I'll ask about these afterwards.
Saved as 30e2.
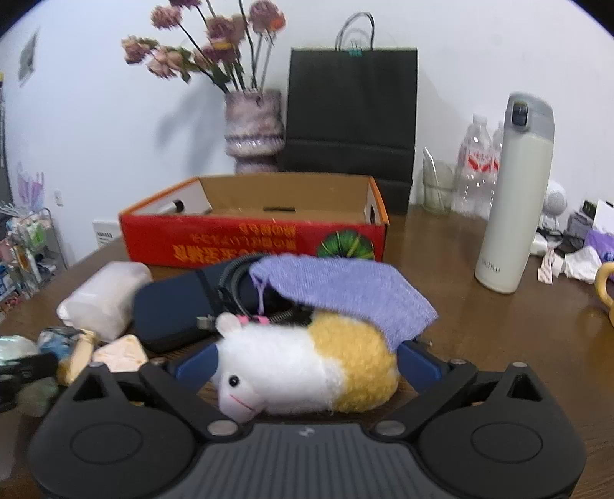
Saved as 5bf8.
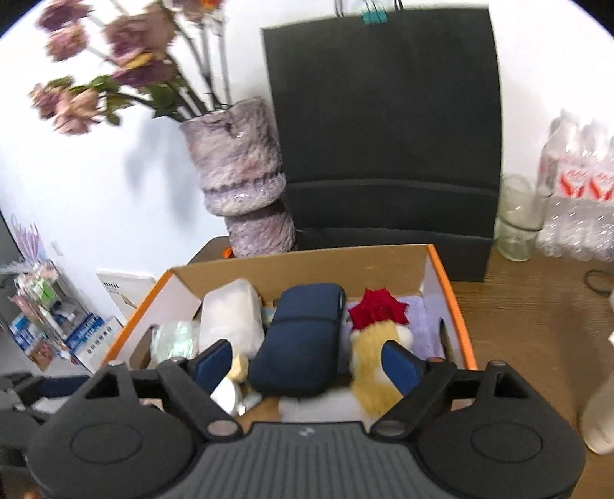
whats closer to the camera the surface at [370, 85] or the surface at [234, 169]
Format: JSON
{"result": "surface at [370, 85]"}
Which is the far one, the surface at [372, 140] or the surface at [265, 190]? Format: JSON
{"result": "surface at [265, 190]"}
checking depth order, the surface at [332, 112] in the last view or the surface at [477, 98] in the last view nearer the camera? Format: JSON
{"result": "surface at [477, 98] in the last view"}
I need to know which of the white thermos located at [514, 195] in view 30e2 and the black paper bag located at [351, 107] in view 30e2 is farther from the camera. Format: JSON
{"result": "black paper bag"}
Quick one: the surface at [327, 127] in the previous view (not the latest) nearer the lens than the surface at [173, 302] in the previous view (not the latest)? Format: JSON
{"result": false}
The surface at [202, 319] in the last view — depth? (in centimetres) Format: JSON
{"result_cm": 28.9}
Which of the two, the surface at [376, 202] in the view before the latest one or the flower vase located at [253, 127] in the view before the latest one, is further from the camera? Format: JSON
{"result": "flower vase located at [253, 127] in the view before the latest one"}
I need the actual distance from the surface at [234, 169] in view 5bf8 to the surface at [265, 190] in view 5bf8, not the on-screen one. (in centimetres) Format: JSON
{"result_cm": 5.1}
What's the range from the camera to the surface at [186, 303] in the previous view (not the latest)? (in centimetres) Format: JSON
{"result_cm": 22.1}
